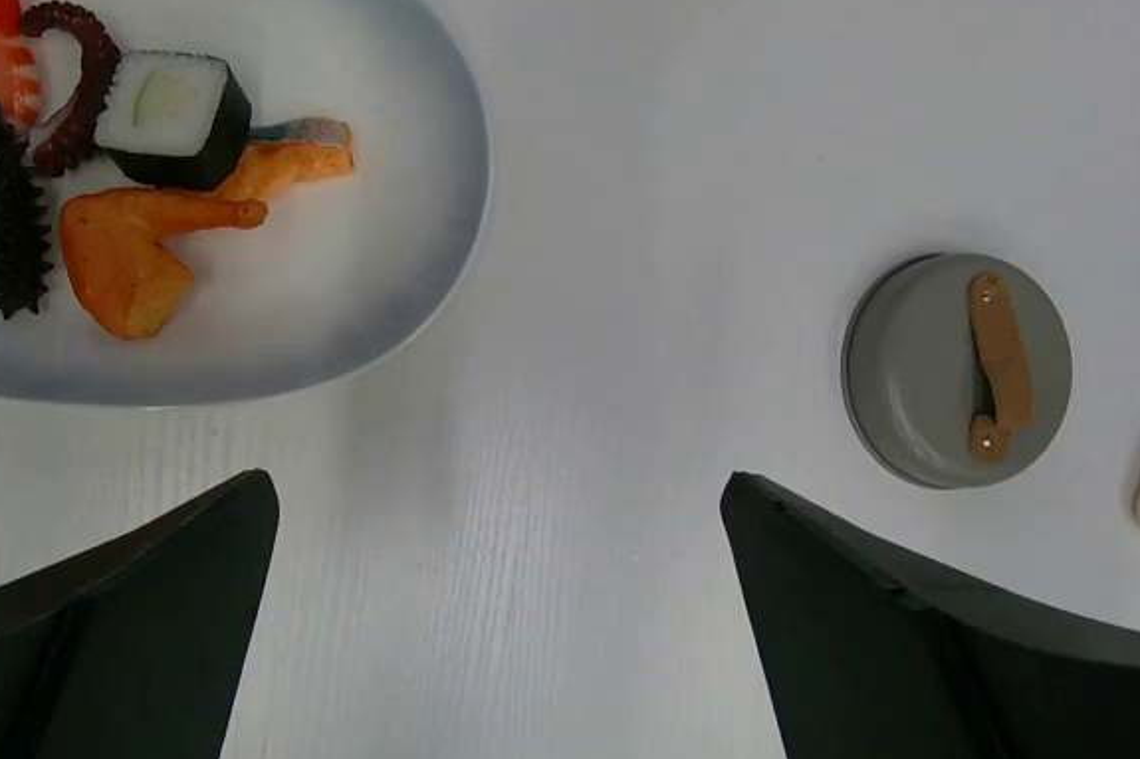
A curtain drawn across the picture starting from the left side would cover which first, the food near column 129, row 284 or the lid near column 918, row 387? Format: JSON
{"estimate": "the food"}

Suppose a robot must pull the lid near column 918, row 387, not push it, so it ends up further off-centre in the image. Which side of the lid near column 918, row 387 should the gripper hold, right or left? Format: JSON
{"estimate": "right"}

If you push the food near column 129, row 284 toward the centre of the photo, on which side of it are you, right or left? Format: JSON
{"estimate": "left"}

